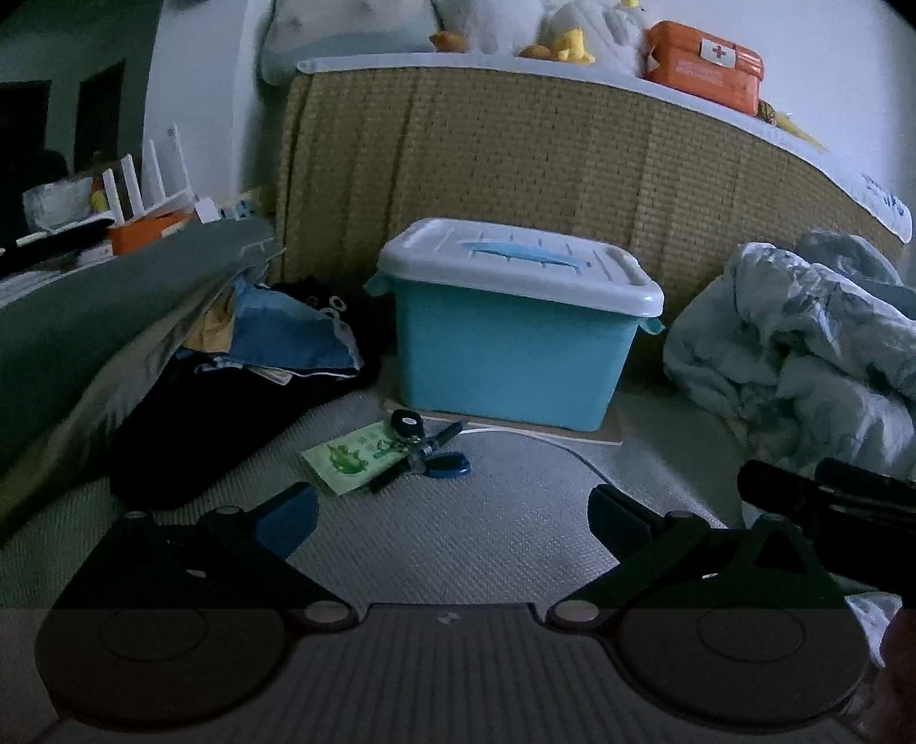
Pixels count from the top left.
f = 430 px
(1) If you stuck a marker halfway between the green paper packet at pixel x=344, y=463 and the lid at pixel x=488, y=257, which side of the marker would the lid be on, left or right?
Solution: right
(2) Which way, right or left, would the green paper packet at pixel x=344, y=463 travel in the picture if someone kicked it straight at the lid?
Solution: right
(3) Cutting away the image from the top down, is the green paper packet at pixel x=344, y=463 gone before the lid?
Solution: no
